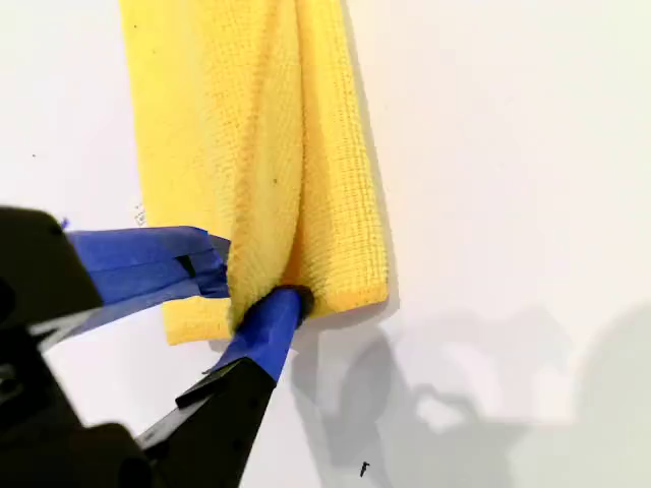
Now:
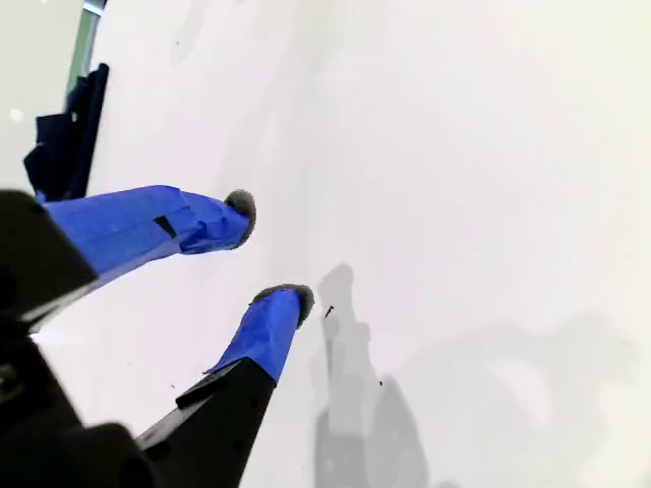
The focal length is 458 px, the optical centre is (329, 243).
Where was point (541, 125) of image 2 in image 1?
[513, 201]
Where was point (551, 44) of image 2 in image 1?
[498, 118]
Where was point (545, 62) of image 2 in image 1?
[497, 137]
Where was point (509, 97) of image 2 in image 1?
[470, 177]
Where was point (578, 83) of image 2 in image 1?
[538, 154]
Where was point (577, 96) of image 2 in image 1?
[541, 166]
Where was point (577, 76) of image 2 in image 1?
[535, 147]
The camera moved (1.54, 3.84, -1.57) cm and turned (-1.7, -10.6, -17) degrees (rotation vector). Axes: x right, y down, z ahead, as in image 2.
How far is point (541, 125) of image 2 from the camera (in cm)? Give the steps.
Same point in image 1: (513, 201)
Lens distortion: small
Without the rotation = (513, 201) rotated by (1.7, 10.6, 17) degrees = (627, 257)
Parallax in y = 257 - 125 = 132 px
Pixels from centre = 257 - 243 = 14 px
Depth = (focal length · move down - pixels from centre · move ahead) / parallax = (458 · 3.84 - 14 · (-1.57)) / 132 = (1758.72 - (-21.98)) / 132 = 1780.7 / 132 = 13.5 cm
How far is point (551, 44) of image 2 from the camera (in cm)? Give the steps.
Same point in image 1: (498, 118)
Lens distortion: small
Without the rotation = (498, 118) rotated by (1.7, 10.6, 17) degrees = (639, 165)
Parallax in y = 165 - 44 = 121 px
Pixels from centre = 165 - 243 = -78 px
Depth = (focal length · move down - pixels from centre · move ahead) / parallax = (458 · 3.84 - (-78) · (-1.57)) / 121 = (1758.72 - 122.46) / 121 = 1636.26 / 121 = 13.5 cm
